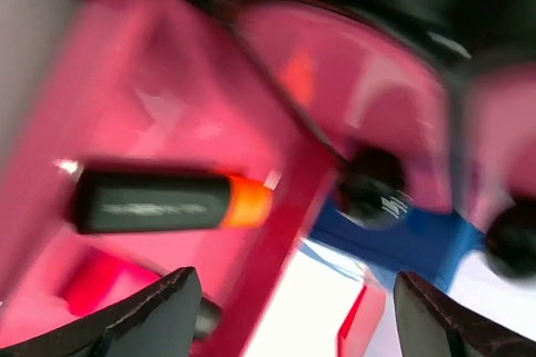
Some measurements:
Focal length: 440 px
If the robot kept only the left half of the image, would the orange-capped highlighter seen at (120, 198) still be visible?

yes

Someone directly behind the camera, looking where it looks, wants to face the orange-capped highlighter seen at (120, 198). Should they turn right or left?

left

